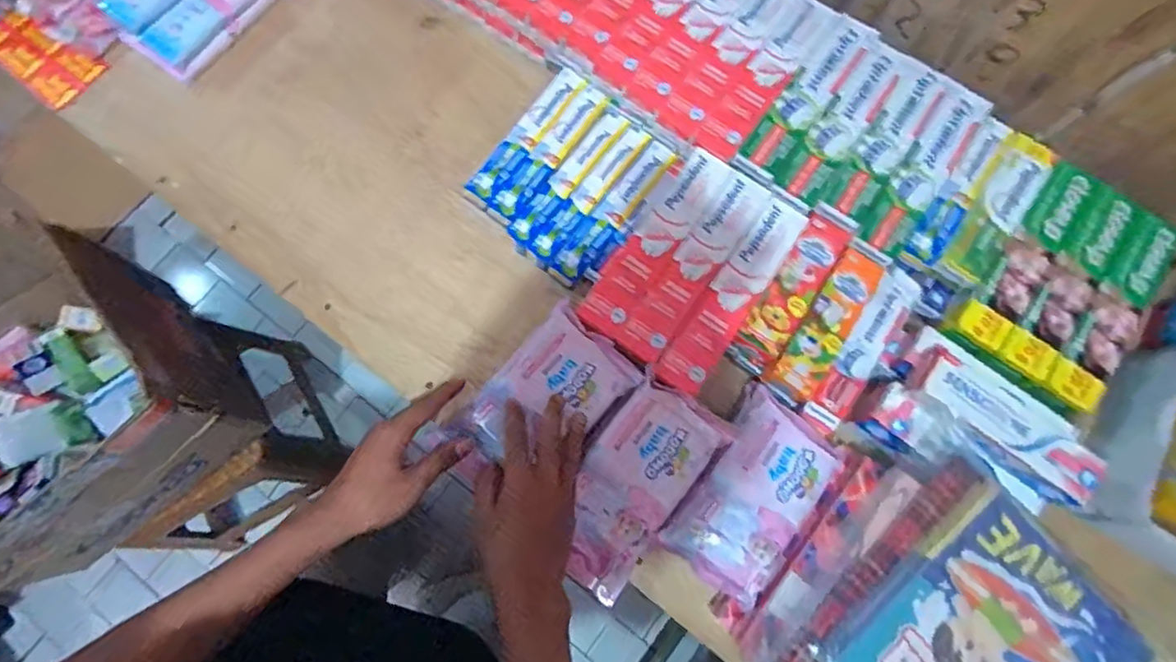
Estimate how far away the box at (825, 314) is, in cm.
60.5
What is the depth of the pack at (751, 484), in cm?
56.5
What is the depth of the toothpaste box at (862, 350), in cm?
61.1
